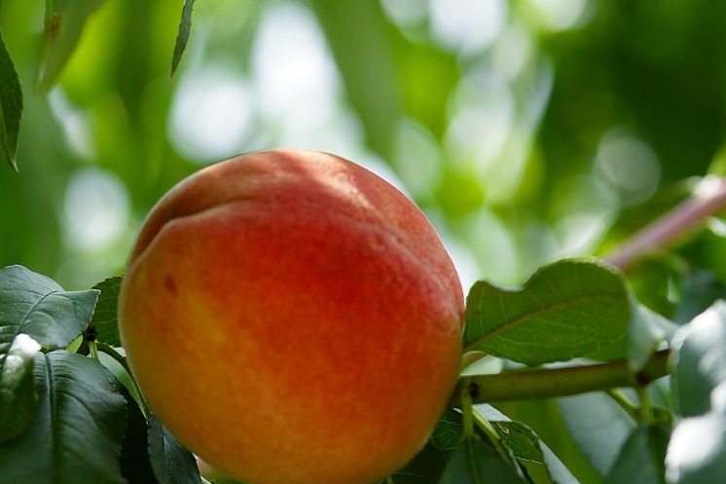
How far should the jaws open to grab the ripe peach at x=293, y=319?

7.5cm.

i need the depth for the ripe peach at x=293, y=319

36.6cm.

